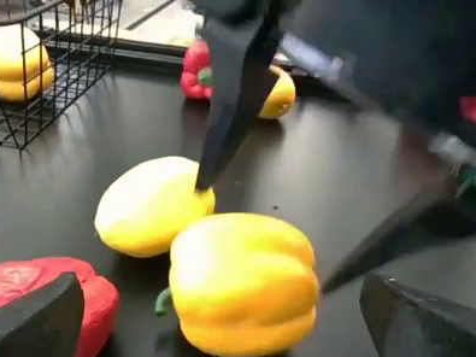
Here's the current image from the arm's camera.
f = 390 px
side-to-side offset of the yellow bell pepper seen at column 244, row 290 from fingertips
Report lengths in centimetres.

right: 1.5

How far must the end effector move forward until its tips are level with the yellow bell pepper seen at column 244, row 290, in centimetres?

6.4

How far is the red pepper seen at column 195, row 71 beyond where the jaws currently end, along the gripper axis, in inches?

15.5

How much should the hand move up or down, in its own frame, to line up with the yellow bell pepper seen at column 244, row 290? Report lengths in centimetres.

down: 3.7

